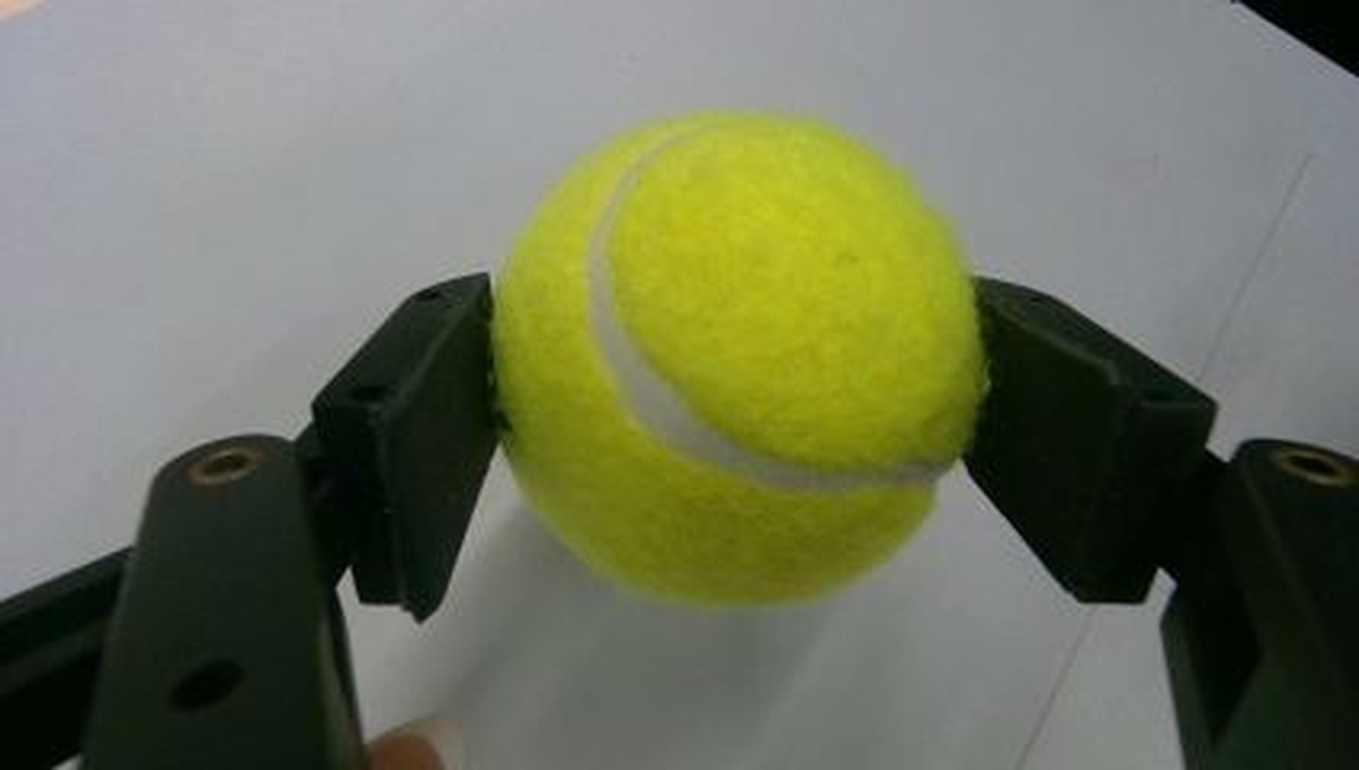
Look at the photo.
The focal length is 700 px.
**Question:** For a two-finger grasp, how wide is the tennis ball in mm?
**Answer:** ~67 millimeters.

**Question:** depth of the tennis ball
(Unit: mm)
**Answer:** ~82 millimeters.

